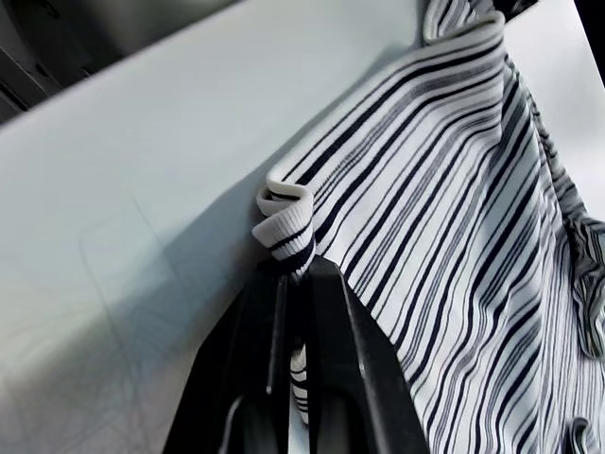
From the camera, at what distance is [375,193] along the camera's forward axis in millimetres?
123

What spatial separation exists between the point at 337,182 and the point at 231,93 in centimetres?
4.9

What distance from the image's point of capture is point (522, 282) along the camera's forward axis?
0.172m

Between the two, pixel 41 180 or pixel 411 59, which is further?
pixel 411 59

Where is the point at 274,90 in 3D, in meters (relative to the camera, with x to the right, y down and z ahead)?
(-0.010, -0.056, 0.105)

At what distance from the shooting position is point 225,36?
98mm

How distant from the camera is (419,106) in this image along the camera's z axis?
14.3 centimetres

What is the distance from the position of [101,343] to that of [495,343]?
0.579 ft

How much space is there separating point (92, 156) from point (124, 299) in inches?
1.48

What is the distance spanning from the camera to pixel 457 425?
0.132 m

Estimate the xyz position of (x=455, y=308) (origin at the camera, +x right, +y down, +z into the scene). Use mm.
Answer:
(75, 31, 139)

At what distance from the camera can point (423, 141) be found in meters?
0.143

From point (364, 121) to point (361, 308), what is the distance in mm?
87

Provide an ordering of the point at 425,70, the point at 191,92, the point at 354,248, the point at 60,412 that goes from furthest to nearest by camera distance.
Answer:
the point at 425,70 > the point at 354,248 > the point at 191,92 > the point at 60,412

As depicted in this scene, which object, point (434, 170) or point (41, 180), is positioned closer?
point (41, 180)

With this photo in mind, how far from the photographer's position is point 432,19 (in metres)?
0.160

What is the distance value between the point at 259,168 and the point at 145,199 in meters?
0.036

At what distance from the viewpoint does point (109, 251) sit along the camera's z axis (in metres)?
0.073

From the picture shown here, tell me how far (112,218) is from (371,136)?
0.100 metres

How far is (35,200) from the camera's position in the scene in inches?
2.64

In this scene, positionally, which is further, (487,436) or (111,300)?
(487,436)

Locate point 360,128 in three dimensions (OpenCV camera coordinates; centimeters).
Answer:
(2.5, -4.9, 12.1)

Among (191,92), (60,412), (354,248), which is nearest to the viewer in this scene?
(60,412)
